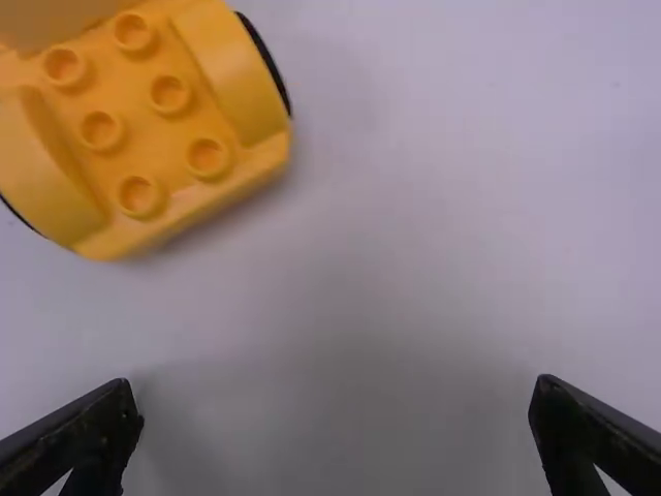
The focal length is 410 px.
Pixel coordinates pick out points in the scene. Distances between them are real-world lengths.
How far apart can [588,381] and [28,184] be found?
13.7 centimetres

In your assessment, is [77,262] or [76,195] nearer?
[76,195]

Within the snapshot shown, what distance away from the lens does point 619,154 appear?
0.374 ft

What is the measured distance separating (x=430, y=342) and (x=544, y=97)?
7.7 centimetres

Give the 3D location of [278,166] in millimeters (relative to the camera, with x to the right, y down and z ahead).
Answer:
(-12, -19, 90)

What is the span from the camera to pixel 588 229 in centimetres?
11.1

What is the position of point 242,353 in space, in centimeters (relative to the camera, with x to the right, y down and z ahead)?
(-2.3, 2.5, 10.2)

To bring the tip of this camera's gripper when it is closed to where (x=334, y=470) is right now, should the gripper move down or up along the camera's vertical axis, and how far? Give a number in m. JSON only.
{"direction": "down", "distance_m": 0.020}

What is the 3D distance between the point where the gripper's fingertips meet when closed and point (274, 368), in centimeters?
1.8

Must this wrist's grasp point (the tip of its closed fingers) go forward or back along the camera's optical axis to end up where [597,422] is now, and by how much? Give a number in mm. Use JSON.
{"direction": "back", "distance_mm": 24}

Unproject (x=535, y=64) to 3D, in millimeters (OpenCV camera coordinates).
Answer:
(58, -54, 115)

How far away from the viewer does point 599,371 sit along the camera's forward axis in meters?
0.107

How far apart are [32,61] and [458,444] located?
0.428 feet

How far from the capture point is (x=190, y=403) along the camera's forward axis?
0.100 meters

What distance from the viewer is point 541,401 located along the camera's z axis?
3.54 inches

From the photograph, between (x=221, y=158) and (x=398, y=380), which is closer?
(x=221, y=158)

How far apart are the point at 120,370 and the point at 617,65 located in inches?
6.31

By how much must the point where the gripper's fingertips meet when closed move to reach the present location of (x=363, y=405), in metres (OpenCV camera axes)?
(0.007, 0.004, 0.008)

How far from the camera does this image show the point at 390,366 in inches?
4.10

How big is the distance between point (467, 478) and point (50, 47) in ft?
0.451

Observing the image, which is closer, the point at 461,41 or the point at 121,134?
the point at 121,134

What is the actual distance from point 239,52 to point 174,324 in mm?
65

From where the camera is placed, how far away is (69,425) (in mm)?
72

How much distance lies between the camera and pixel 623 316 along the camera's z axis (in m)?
0.109

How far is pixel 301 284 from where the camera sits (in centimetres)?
10.5
